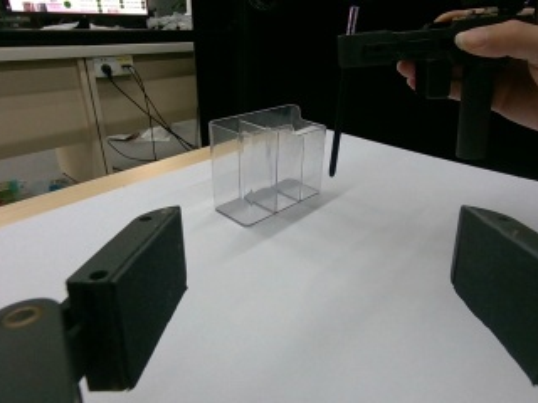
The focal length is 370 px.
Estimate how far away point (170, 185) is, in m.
0.467
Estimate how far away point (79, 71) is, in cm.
140.0
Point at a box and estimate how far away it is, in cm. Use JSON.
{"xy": [268, 162], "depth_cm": 37.1}
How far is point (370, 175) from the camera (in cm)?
53.2
